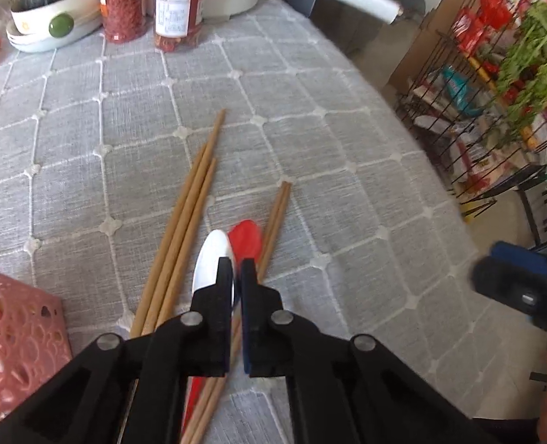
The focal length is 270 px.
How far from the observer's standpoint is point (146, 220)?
0.176 meters

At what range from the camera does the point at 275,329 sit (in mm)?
77

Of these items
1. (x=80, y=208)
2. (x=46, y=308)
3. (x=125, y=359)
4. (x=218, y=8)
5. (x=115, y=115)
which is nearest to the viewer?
(x=125, y=359)

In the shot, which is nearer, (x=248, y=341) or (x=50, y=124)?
(x=248, y=341)

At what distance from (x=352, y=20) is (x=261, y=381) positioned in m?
0.862

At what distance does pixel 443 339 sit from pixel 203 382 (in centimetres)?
21.4

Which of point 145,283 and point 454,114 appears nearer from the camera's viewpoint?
point 145,283

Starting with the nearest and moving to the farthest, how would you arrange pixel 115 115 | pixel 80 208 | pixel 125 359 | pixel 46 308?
pixel 125 359 → pixel 46 308 → pixel 80 208 → pixel 115 115

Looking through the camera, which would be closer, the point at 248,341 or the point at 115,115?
the point at 248,341

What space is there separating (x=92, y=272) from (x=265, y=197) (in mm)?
142

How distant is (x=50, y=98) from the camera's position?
18.1 centimetres

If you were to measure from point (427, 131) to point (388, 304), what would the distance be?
42.3 cm

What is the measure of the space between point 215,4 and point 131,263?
32.3cm

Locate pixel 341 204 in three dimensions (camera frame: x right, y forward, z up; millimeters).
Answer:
(60, 227, 14)

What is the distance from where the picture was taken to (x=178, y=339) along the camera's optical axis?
69mm

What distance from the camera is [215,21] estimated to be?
283mm

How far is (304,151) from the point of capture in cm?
23.7

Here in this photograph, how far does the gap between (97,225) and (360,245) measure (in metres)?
0.207

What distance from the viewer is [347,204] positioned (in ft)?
0.749

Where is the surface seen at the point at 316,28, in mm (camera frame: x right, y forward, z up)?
(81, 341, 303)

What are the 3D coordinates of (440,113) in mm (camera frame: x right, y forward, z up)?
(337, 418, 199)

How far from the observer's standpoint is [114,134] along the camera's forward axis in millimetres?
191

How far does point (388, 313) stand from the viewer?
0.654 ft
